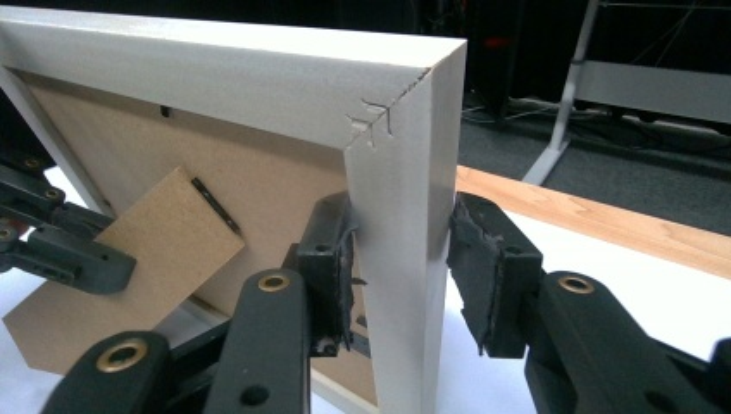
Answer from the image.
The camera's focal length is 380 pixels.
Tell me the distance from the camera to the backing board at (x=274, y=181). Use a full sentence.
Measured from the camera, the backing board at (x=274, y=181) is 13.9 cm away.
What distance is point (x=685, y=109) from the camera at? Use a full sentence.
Along the camera's viewing axis, point (x=685, y=109) is 132.2 cm out.
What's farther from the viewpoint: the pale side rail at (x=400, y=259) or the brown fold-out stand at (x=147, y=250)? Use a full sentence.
From the camera's viewpoint, the farther of the pale side rail at (x=400, y=259) and the brown fold-out stand at (x=147, y=250) is the brown fold-out stand.
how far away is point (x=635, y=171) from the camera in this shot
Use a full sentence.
Point (x=635, y=171) lies at roughly 149.7 cm from the camera.
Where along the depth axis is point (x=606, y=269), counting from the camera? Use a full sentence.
The distance between the camera and point (x=606, y=269) comes out to 28.5 cm.
